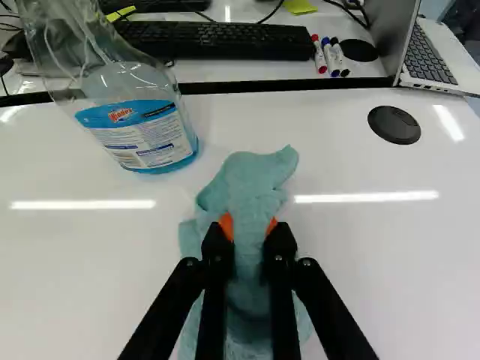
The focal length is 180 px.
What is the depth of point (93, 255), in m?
0.21
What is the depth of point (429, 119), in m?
0.32
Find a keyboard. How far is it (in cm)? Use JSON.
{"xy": [218, 40], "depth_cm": 35.9}
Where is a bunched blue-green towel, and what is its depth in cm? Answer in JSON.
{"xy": [250, 181], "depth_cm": 15.7}
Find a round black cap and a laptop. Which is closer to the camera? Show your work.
Round black cap: pixel (395, 124), depth: about 30.9 cm
Laptop: pixel (427, 56), depth: about 37.2 cm
Compare the depths: 30.9 < 37.2
Answer: round black cap
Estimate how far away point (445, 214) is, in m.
0.24
